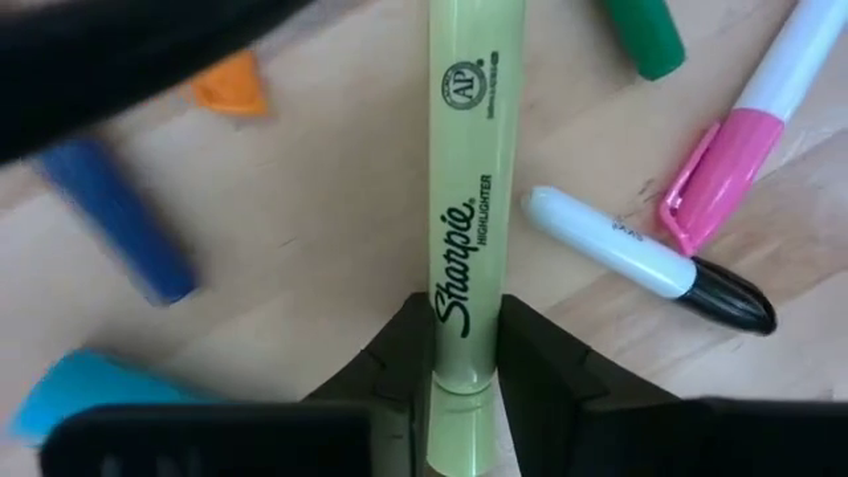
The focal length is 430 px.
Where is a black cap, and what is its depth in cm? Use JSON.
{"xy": [728, 296], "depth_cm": 11.6}
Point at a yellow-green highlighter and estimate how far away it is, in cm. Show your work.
Pixel: (467, 199)
Opposite edges: (430, 238), (507, 238)
Apparent span = 507 − 430 = 77 px
True span ≈ 1.6 cm
Distance from the camera = focal length × true span ÷ apparent span = 430 × 1.6 ÷ 77 = 8.9 cm
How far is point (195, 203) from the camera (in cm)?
9.2
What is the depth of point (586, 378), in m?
0.065
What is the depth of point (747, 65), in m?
0.108
